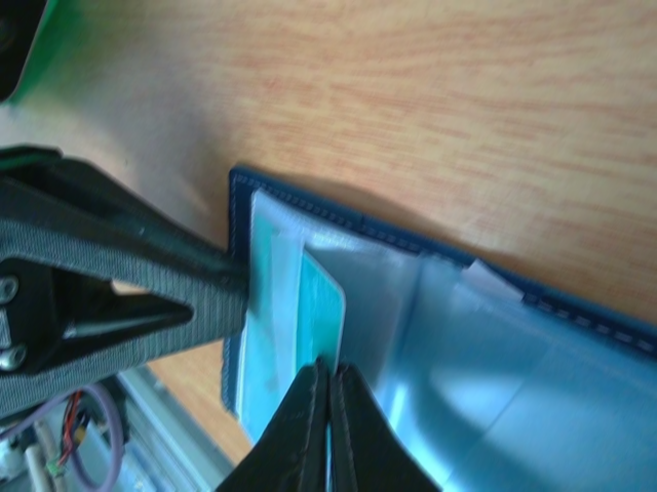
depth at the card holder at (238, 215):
13.8 cm
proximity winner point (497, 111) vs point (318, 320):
point (497, 111)
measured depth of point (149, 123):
17.4 cm
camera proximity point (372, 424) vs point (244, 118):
point (372, 424)
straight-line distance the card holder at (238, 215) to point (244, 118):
3.2 cm
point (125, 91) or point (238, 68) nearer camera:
point (238, 68)
